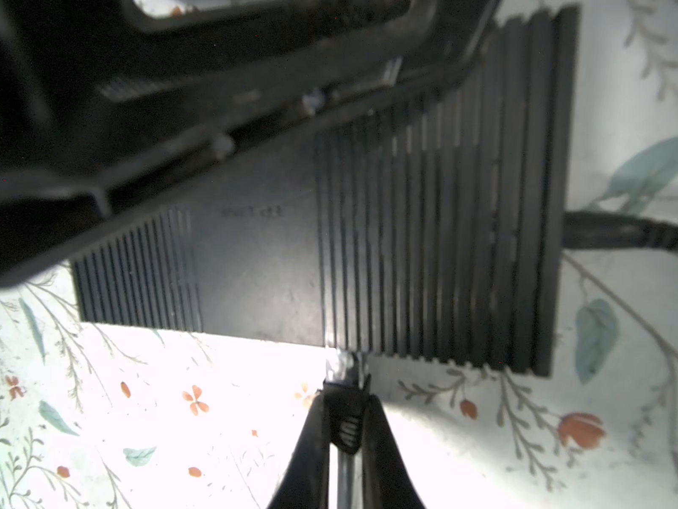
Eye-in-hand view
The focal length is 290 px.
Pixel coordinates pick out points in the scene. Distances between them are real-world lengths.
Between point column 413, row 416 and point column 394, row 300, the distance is 2.2 in.
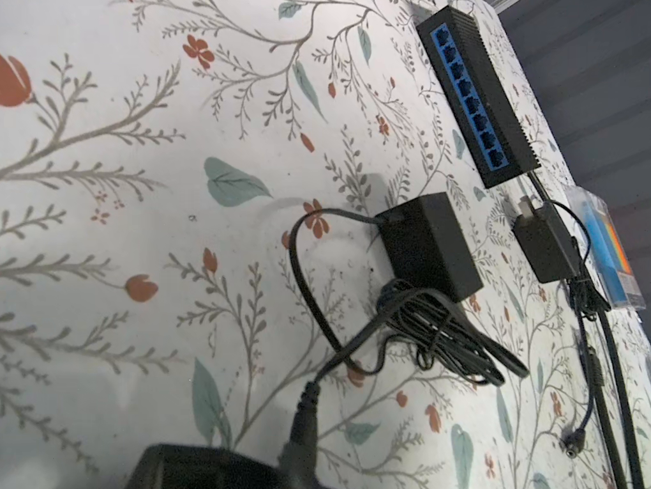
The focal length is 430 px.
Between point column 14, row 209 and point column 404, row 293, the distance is 6.3 in.
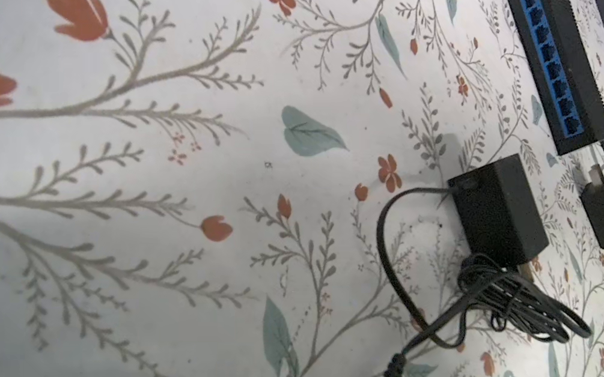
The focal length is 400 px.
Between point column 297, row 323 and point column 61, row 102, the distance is 3.5 in.
